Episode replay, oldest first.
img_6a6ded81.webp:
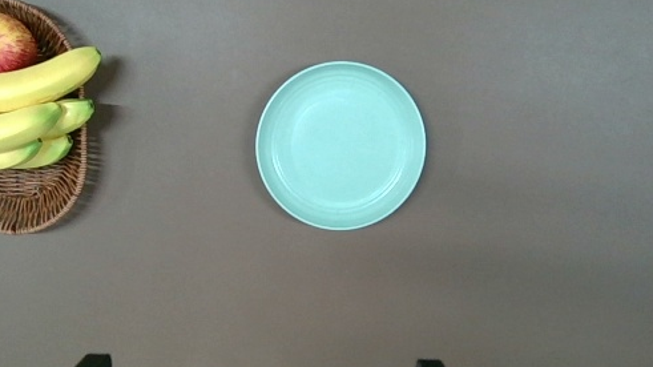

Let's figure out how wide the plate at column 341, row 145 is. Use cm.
About 20.0 centimetres across.
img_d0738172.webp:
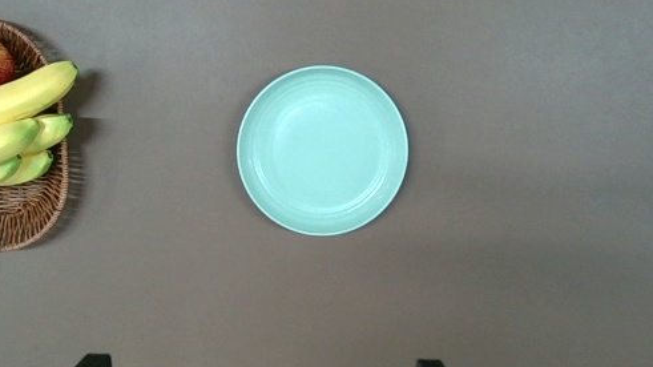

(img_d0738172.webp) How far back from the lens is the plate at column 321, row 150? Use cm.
Depth: 62.0 centimetres.
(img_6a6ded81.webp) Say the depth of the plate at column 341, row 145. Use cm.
The depth is 62.6 centimetres.
